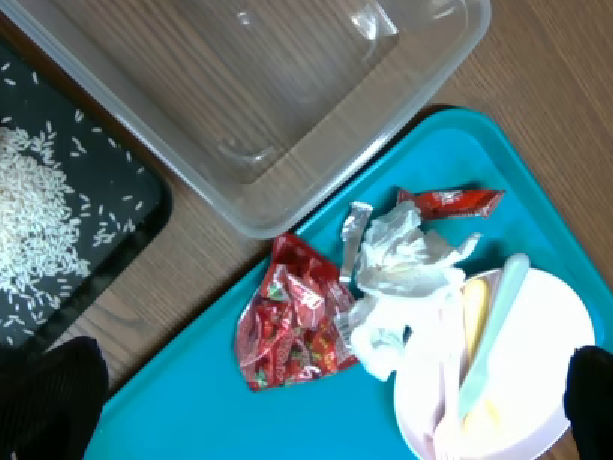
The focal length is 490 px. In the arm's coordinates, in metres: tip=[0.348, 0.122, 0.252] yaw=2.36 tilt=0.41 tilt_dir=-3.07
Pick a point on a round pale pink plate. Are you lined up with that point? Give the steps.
Round pale pink plate: at (547, 330)
Where the gripper would land: (246, 206)
Offset right in the image ≈ 0.260 m
Offset up in the image ≈ -0.133 m
Image right, in the arm's axes = (cos(yaw), sin(yaw)) = (cos(2.36), sin(2.36)) = (-0.710, 0.704)
Image up, in the arm's axes = (-sin(yaw), cos(yaw)) = (-0.704, -0.710)
Move = offset right × image right + offset up × image up = 0.260 × (-0.710, 0.704) + (-0.133) × (-0.704, -0.710) = (-0.091, 0.277) m
Target = tip + move = (0.348, 0.122) + (-0.091, 0.277) = (0.257, 0.399) m
Distance to move = √((-0.091)² + 0.277²) = 0.292 m
Lined up (within 0.02 m)? 0.292 ≥ 0.02, so no
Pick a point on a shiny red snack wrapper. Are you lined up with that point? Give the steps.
Shiny red snack wrapper: at (291, 346)
Where the gripper would land: (246, 206)
Offset right in the image ≈ 0.034 m
Offset up in the image ≈ -0.113 m
Image right, in the arm's axes = (cos(yaw), sin(yaw)) = (cos(2.36), sin(2.36)) = (-0.710, 0.704)
Image up, in the arm's axes = (-sin(yaw), cos(yaw)) = (-0.704, -0.710)
Move = offset right × image right + offset up × image up = 0.034 × (-0.710, 0.704) + (-0.113) × (-0.704, -0.710) = (0.055, 0.104) m
Target = tip + move = (0.348, 0.122) + (0.055, 0.104) = (0.403, 0.226) m
Distance to move = √(0.055² + 0.104²) = 0.118 m
Lined up (within 0.02 m)? 0.118 ≥ 0.02, so no
